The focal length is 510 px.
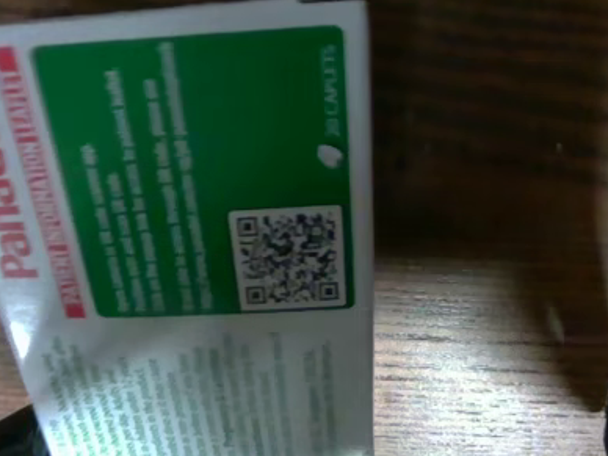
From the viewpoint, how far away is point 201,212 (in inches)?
2.41

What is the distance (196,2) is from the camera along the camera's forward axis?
0.247 feet

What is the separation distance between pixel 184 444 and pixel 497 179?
0.209ft

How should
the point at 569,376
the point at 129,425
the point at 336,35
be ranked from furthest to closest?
the point at 569,376, the point at 129,425, the point at 336,35

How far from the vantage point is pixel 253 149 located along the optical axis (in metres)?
0.058

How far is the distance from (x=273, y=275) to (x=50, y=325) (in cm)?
3.1

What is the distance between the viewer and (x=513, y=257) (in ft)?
0.286

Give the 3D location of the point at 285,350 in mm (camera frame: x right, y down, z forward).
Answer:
(-2, 16, 68)

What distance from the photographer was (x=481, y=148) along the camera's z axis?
80 mm

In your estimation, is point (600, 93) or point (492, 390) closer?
point (600, 93)

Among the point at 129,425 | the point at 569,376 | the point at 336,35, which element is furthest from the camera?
the point at 569,376

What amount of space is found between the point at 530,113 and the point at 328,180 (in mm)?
40

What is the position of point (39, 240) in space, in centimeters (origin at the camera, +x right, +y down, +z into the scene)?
(-3.3, 0.2, 6.4)

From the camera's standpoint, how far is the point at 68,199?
62 millimetres

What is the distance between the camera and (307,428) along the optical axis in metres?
0.073

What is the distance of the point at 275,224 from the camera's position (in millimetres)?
61

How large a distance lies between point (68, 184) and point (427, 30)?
0.176ft

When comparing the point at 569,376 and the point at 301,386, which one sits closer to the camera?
the point at 301,386

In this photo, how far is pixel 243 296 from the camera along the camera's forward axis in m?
0.065

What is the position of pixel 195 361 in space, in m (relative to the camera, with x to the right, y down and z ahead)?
(-0.015, 0.018, 0.069)

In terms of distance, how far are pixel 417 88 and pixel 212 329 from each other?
0.047 meters

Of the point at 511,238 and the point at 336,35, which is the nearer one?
the point at 336,35

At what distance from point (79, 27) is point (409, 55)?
45mm
